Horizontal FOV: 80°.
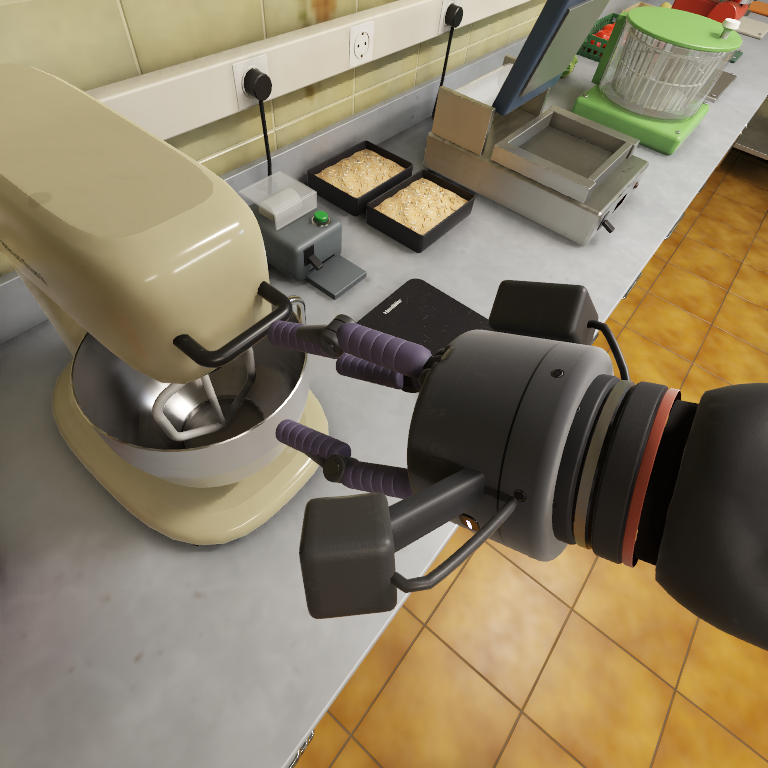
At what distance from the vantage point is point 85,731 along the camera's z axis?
15.59 inches

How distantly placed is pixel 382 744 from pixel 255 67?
143.6 centimetres

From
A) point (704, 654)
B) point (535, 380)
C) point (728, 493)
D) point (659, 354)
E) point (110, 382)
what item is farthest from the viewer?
point (659, 354)

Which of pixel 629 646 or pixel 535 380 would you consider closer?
pixel 535 380

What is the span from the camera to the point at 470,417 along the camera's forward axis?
0.155 m

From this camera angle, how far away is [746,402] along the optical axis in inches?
5.00

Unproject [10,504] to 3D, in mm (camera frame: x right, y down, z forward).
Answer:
(-411, 133, 500)

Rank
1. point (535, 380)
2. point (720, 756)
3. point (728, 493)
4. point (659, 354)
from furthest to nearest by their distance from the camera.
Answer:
point (659, 354), point (720, 756), point (535, 380), point (728, 493)

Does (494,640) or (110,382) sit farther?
(494,640)

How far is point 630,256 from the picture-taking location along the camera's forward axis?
0.873m

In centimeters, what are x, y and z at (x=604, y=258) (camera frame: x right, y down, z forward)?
(41.8, -23.8, 86.2)

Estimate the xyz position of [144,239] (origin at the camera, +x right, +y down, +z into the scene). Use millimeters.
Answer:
(-136, -82, 258)

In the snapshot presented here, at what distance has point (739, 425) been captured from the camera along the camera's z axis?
0.123 metres

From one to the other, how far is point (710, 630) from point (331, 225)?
1.564m

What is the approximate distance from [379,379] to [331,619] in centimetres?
32.0

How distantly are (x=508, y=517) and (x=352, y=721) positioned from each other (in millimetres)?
1279

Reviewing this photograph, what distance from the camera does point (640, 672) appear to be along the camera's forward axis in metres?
1.263

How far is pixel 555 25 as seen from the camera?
0.709 meters

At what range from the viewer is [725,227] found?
8.639ft

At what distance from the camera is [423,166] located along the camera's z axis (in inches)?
39.12

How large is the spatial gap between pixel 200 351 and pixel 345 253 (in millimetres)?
560

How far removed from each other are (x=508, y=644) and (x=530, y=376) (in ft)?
4.500

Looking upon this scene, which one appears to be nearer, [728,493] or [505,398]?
[728,493]
